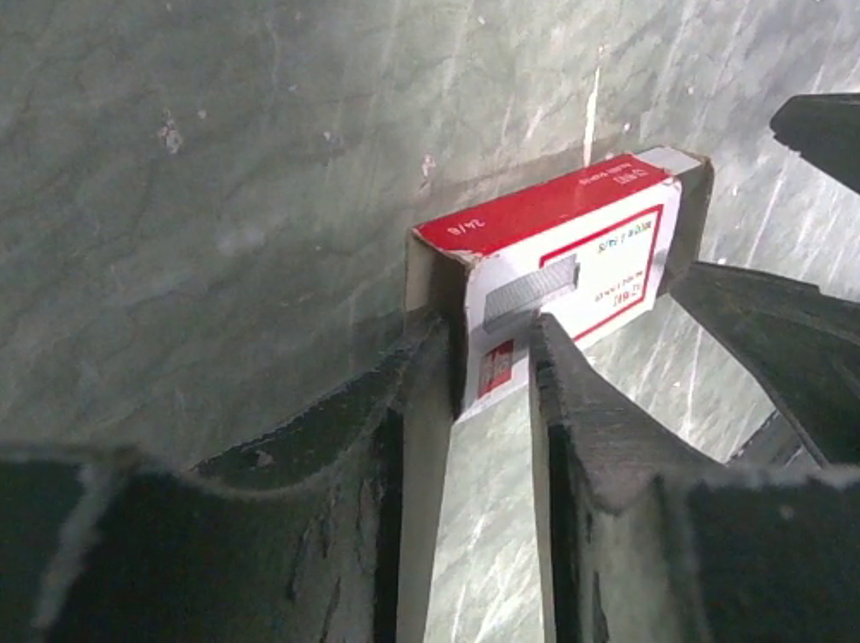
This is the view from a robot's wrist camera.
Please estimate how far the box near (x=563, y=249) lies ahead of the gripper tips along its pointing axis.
Measured along the approach axis, the fingertips are short of the box by 1.2 cm.
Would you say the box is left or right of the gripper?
The box is positioned to the gripper's right.
